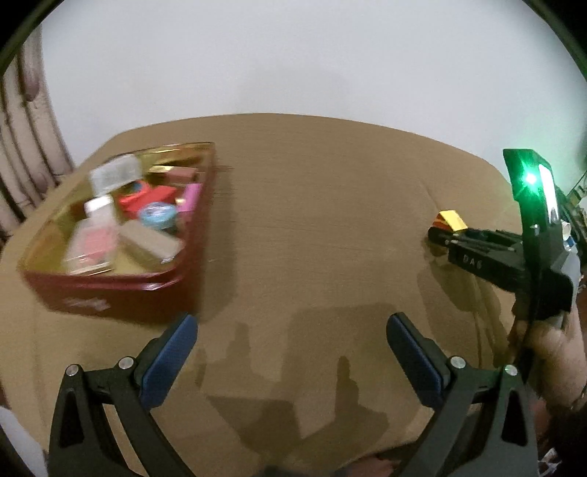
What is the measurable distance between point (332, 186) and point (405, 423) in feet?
0.839

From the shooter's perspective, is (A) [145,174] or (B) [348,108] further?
(B) [348,108]

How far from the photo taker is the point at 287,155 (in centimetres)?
31.4

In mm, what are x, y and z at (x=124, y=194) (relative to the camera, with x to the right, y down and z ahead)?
(-202, -67, 217)

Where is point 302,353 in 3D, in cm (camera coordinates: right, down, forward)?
(0.8, 6.9, 14.2)

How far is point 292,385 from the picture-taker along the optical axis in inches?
5.01

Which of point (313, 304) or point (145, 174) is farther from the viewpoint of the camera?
point (145, 174)

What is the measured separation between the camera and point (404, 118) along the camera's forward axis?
18.30 inches

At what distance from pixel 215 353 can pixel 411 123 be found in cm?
64.1

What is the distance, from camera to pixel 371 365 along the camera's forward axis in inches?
5.37

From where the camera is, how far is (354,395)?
123 millimetres

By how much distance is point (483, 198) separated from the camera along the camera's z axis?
318 mm

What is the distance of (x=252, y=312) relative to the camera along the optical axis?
0.524 feet

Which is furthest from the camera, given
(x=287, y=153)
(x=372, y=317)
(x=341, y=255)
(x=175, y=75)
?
(x=175, y=75)

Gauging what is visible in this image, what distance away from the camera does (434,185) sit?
12.23 inches

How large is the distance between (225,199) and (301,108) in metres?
0.386

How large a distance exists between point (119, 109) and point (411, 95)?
80.2cm

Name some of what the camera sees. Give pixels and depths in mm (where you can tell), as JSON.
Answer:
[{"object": "dark red toffee tin", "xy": [121, 286]}, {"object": "brown table", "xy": [312, 206], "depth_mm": 240}]
